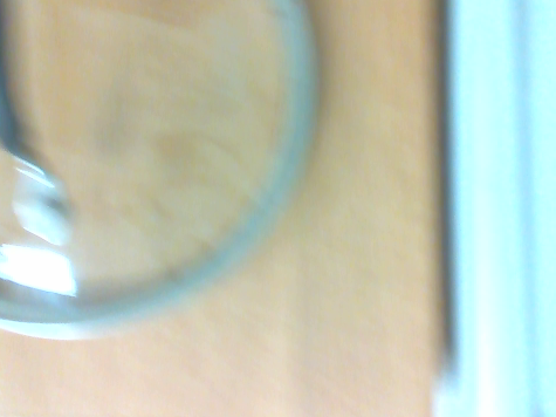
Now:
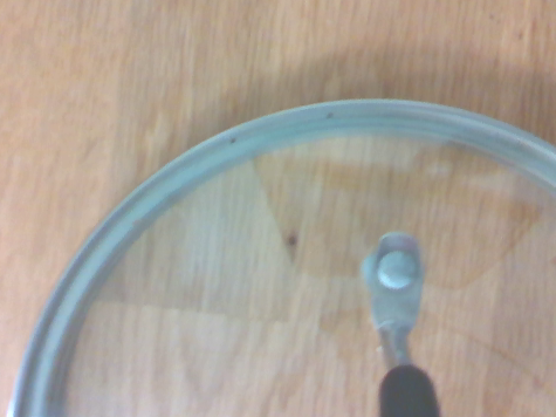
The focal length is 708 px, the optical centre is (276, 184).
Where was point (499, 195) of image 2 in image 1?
out of view
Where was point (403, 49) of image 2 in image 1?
out of view
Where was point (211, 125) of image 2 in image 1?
out of view
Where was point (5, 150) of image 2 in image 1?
out of view
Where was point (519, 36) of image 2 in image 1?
out of view
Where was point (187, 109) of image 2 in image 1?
out of view
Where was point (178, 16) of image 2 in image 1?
out of view
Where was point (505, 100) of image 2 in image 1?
out of view
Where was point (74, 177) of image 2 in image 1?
out of view
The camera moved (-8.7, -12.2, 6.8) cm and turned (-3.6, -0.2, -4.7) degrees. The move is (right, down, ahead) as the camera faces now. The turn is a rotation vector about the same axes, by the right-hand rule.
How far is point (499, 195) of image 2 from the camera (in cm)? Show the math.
Match in image 1: out of view, so can't triangulate
Estimated depth: about 18.3 cm
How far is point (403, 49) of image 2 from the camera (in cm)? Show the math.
Match in image 1: out of view, so can't triangulate
Estimated depth: about 18.7 cm
